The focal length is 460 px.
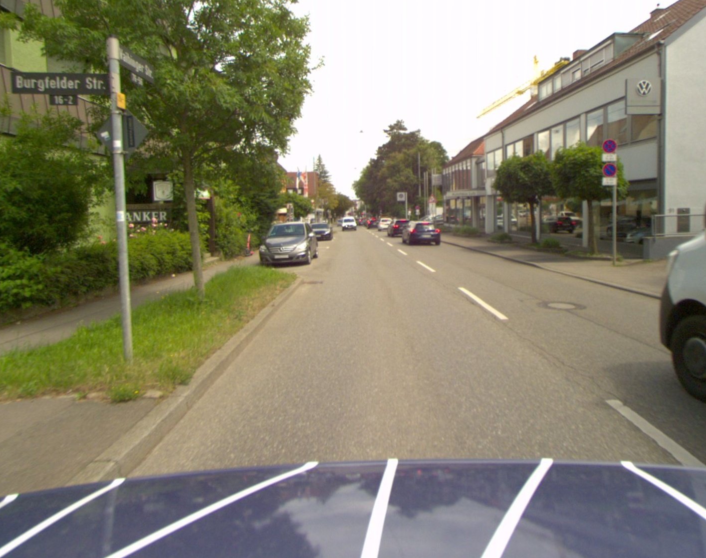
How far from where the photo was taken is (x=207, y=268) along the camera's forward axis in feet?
56.0

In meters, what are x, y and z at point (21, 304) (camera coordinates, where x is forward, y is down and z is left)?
(7.37, 0.34, 4.86)

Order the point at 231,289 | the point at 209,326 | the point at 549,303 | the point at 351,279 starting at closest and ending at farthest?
the point at 209,326, the point at 549,303, the point at 231,289, the point at 351,279

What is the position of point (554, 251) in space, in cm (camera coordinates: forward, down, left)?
(1815, -115, -843)

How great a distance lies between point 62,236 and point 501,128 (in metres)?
27.9

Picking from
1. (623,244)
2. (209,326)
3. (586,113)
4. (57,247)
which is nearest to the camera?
(209,326)

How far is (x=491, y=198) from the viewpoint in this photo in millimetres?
34300

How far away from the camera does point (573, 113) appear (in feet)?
65.9

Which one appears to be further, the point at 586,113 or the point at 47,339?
the point at 586,113

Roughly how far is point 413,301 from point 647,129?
15617mm

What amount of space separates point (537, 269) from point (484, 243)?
33.5 ft

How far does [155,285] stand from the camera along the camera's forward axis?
497 inches

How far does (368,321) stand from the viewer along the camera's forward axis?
7.60 metres

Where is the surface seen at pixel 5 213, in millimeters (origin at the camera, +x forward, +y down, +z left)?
(7321, -1029, 5162)

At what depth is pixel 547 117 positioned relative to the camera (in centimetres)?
2296

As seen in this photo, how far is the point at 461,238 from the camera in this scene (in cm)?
2767

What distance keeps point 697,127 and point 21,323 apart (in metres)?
18.8

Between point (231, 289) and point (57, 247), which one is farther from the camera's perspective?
point (231, 289)

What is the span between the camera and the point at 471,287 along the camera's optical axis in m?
10.1

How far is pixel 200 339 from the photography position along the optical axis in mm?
6148

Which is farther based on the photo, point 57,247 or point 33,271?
point 57,247

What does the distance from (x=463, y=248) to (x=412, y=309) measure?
14175 millimetres

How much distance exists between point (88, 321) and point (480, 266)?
34.8ft
